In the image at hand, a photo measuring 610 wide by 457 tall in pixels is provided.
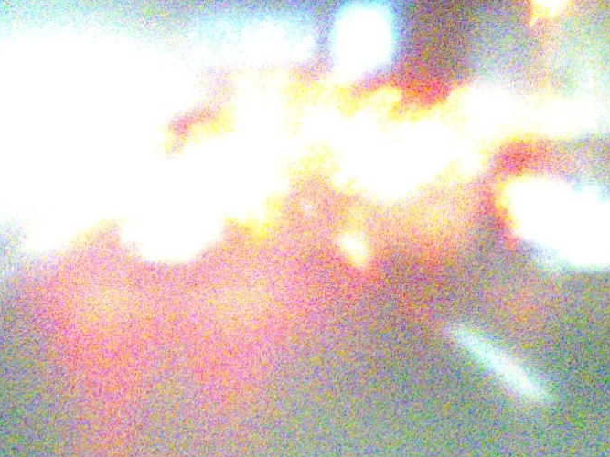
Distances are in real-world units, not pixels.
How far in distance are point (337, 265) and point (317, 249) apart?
0.23 meters

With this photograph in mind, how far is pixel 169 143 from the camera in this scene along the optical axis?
1132 inches

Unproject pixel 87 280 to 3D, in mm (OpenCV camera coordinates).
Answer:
(-1994, 470, 28684)

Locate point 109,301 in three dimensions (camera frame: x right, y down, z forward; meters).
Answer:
(-1.80, 0.66, 28.80)

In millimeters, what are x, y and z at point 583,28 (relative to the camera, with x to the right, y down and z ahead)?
(5058, -3607, 56885)

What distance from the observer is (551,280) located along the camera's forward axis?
2770 cm

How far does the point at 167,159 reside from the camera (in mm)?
28720

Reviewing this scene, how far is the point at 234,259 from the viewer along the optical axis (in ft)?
94.1

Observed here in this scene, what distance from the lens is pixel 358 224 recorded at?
28.9 meters

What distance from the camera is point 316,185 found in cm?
2882

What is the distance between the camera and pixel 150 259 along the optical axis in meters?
28.7

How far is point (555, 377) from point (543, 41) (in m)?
38.4

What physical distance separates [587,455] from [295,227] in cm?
1462

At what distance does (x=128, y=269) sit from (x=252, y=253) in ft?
3.78

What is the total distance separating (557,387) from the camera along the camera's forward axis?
17.9m

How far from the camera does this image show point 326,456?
47.4 ft
